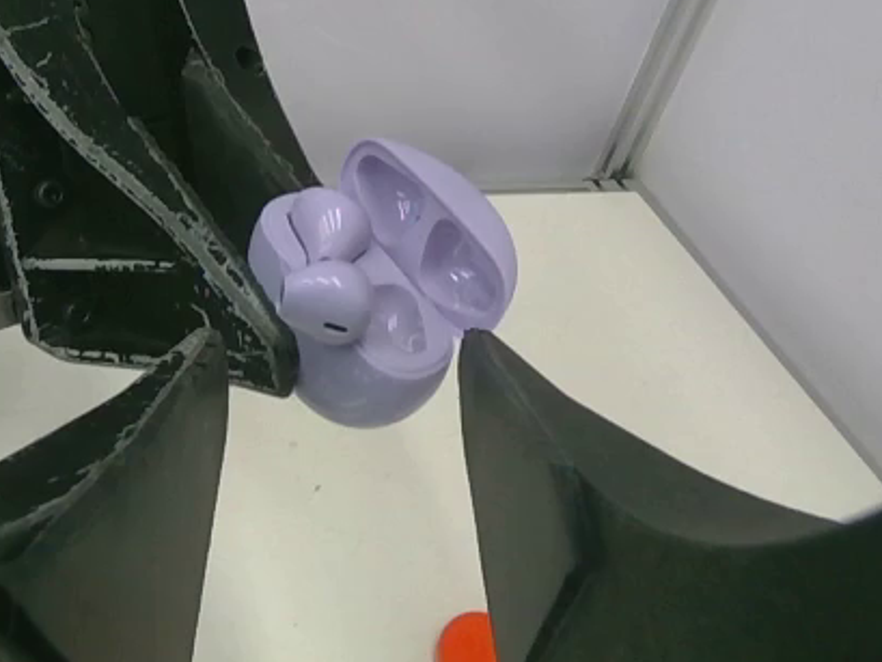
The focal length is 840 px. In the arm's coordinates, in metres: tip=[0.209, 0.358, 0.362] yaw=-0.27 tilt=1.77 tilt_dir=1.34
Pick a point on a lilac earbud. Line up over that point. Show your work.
Lilac earbud: at (328, 296)
Where the gripper would land: (344, 347)
Offset right in the image ≈ -0.004 m
Offset up in the image ≈ 0.003 m
Image right, in the arm's axes = (cos(yaw), sin(yaw)) = (cos(-0.27), sin(-0.27)) = (0.964, -0.267)
Image up, in the arm's axes = (-sin(yaw), cos(yaw)) = (0.267, 0.964)
Move = offset right * image right + offset up * image up = -0.004 * (0.964, -0.267) + 0.003 * (0.267, 0.964) = (-0.003, 0.004) m
Target = tip + move = (0.209, 0.358) + (-0.003, 0.004) = (0.206, 0.362) m
Distance to move = sqrt((-0.003)^2 + 0.004^2) = 0.005 m
Lined up to begin with (within 0.02 m)? 0.005 < 0.02, so yes
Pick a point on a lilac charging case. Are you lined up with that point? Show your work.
Lilac charging case: at (438, 264)
Where the gripper would land: (344, 347)
Offset right in the image ≈ 0.016 m
Offset up in the image ≈ 0.016 m
Image right, in the arm's axes = (cos(yaw), sin(yaw)) = (cos(-0.27), sin(-0.27)) = (0.964, -0.267)
Image up, in the arm's axes = (-sin(yaw), cos(yaw)) = (0.267, 0.964)
Move = offset right * image right + offset up * image up = 0.016 * (0.964, -0.267) + 0.016 * (0.267, 0.964) = (0.020, 0.011) m
Target = tip + move = (0.209, 0.358) + (0.020, 0.011) = (0.229, 0.369) m
Distance to move = sqrt(0.020^2 + 0.011^2) = 0.023 m
Lined up (within 0.02 m)? 0.023 >= 0.02, so no
